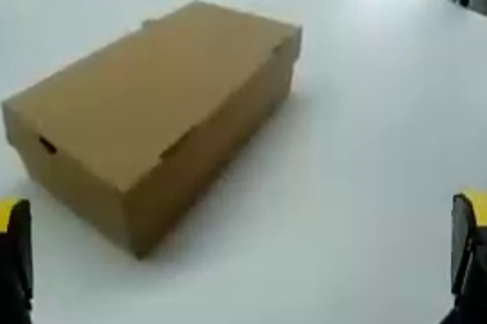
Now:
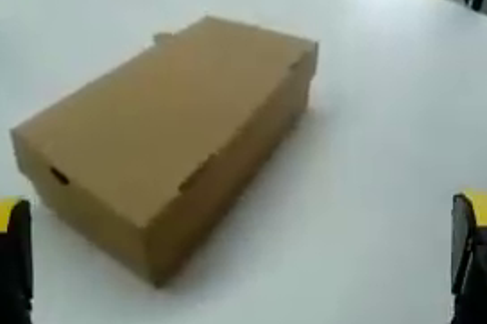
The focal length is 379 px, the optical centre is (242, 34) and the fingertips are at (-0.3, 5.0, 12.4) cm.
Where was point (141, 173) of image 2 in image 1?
[125, 143]
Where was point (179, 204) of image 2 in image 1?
[161, 171]
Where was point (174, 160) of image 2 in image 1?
[157, 132]
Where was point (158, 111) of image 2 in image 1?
[143, 87]
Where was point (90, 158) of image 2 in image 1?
[77, 128]
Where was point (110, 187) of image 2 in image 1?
[94, 155]
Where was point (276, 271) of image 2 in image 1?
[255, 245]
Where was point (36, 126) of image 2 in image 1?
[26, 99]
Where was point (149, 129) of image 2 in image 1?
[134, 103]
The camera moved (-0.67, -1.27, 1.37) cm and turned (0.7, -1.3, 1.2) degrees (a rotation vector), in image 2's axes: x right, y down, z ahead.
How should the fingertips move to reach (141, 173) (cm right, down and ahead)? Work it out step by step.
In image 1: (125, 143)
Lens distortion: too large to triangulate
Depth ≈ 23.9 cm
Right of the camera ≈ -6.9 cm
Down from the camera ≈ 9.4 cm
From the fingertips = (right, down, depth) - fingertips = (-6.9, 9.4, 23.9) - (-0.3, 5.0, 12.4) = (-6.6, 4.4, 11.5) cm
Would the fingertips close on that exact spot? no
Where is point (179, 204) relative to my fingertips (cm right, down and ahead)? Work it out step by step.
In image 1: (161, 171)
Lens distortion: too large to triangulate
Depth ≈ 23.0 cm
Right of the camera ≈ -4.1 cm
Down from the camera ≈ 11.2 cm
From the fingertips = (right, down, depth) - fingertips = (-4.1, 11.2, 23.0) - (-0.3, 5.0, 12.4) = (-3.8, 6.2, 10.6) cm
Would the fingertips close on that exact spot? no
